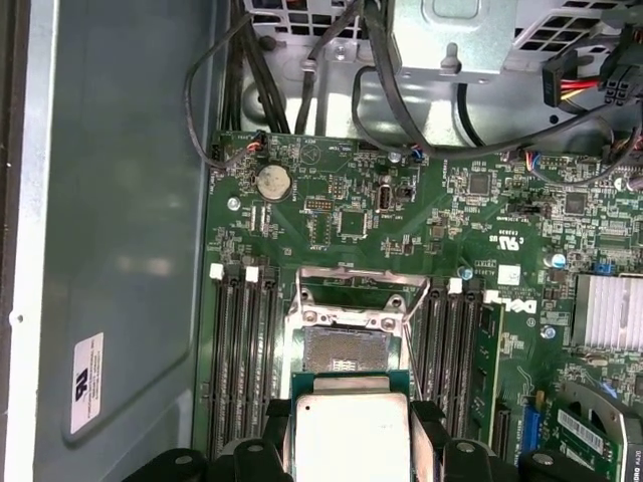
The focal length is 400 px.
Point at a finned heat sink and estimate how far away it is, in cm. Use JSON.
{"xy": [608, 310], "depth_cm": 22.7}
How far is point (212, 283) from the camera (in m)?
0.229
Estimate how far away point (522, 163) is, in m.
0.236
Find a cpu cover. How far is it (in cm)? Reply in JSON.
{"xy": [347, 275], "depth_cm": 23.9}
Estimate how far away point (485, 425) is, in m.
0.212
